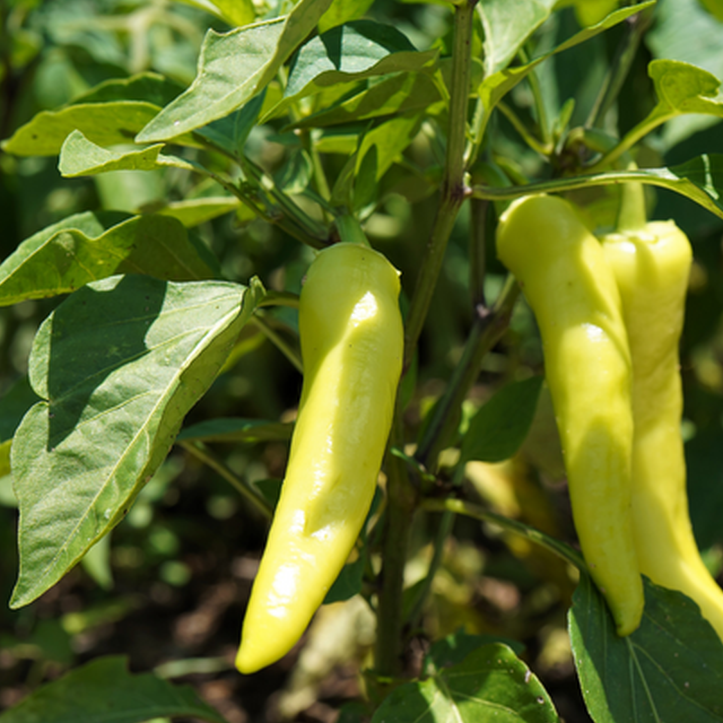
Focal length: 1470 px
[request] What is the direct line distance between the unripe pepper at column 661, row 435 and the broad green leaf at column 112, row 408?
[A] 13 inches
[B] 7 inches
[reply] B
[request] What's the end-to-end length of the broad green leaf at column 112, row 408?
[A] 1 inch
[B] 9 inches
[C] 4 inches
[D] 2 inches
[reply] C
